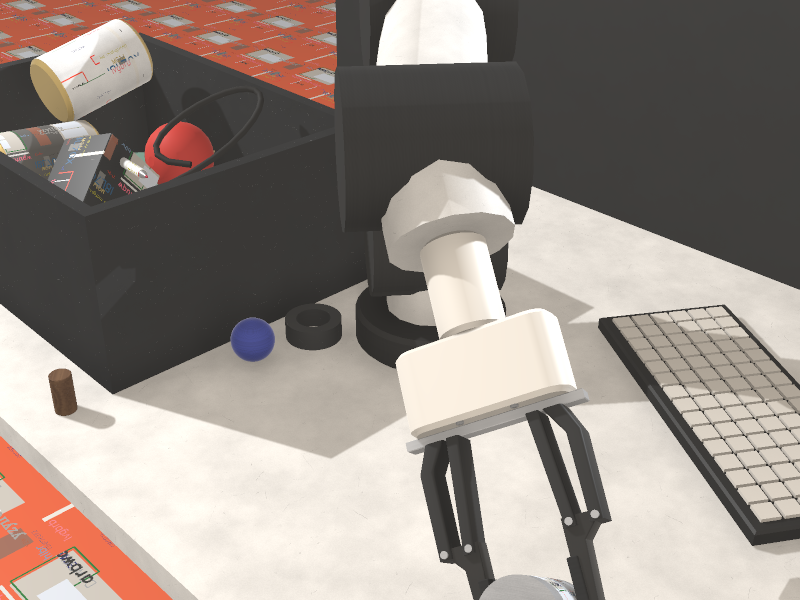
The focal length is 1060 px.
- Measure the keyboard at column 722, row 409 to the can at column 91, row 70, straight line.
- About 71.3 cm
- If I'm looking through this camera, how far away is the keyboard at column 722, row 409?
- About 87.7 cm
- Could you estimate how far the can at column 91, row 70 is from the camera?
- About 111.1 cm
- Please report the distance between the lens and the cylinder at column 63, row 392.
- About 87.8 cm
